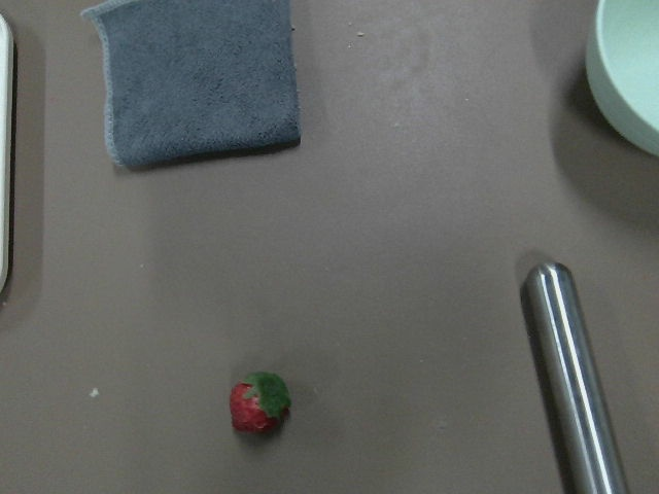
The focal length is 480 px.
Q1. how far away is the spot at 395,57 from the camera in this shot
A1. It's about 0.307m away.

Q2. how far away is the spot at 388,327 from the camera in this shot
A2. It's about 0.279m away.

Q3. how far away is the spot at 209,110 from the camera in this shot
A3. It's about 0.299m away.

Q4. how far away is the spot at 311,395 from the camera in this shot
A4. It's about 0.276m away.

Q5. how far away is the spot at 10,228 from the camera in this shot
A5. It's about 0.307m away.

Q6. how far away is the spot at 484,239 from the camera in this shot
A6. It's about 0.283m away.

